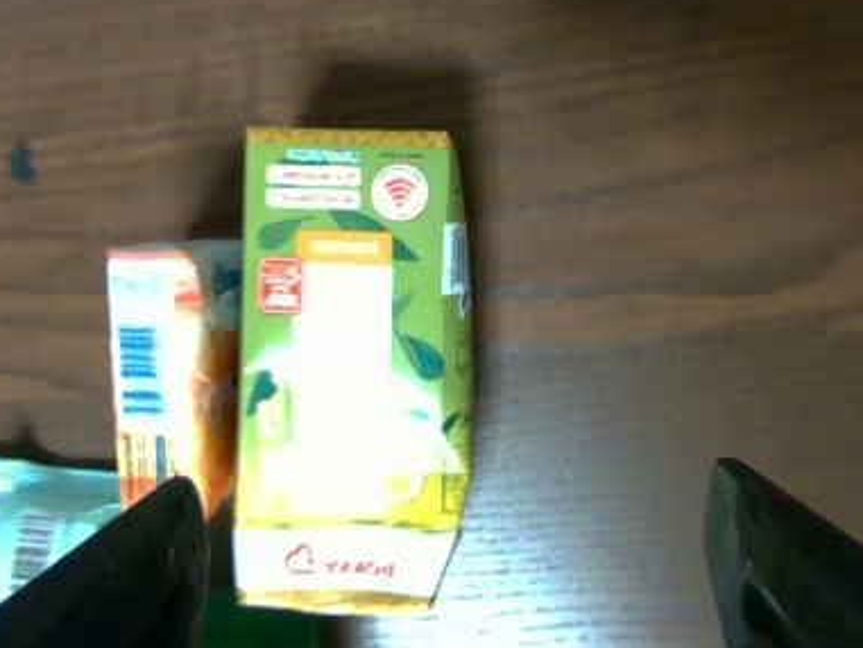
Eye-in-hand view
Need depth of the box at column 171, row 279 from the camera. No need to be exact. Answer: The box at column 171, row 279 sits about 0.19 m away.
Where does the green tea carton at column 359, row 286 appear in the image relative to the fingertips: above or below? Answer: In the image, the green tea carton at column 359, row 286 is above the fingertips.
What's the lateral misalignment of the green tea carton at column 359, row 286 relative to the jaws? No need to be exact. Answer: Should be 0.02 m left.
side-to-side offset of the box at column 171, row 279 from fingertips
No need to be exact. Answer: 0.07 m left to line up with the box at column 171, row 279.
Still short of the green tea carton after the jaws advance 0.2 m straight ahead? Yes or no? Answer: No
